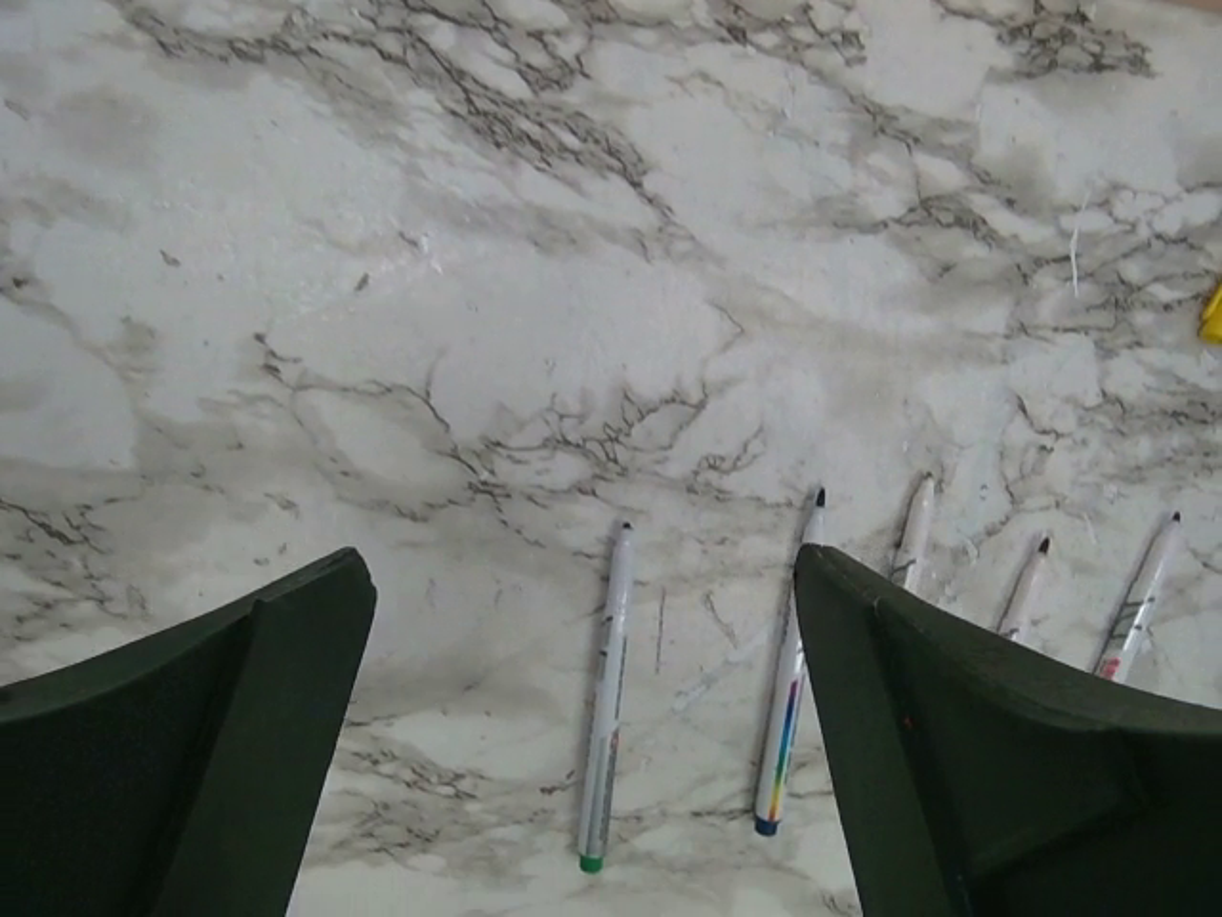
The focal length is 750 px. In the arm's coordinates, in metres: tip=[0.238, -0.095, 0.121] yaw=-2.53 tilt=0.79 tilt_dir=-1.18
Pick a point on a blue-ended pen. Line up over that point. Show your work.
Blue-ended pen: pixel (766, 793)
Going straight down, the gripper lands at: (527, 488)
Error right in the picture ≈ 0.087 m
Error up in the picture ≈ -0.120 m
Picture right, in the arm's axes = (cos(yaw), sin(yaw)) = (cos(-2.53), sin(-2.53)) = (-0.819, -0.574)
Picture up, in the arm's axes = (-sin(yaw), cos(yaw)) = (0.574, -0.819)
Move = error right · picture right + error up · picture up = 0.087 · (-0.819, -0.574) + (-0.120) · (0.574, -0.819) = (-0.140, 0.048) m
Goal = tip + move = (0.238, -0.095) + (-0.140, 0.048) = (0.098, -0.047) m
Distance to move = √((-0.140)² + 0.048²) = 0.148 m
Lined up before moving (within 0.02 m)? 0.148 ≥ 0.02, so no
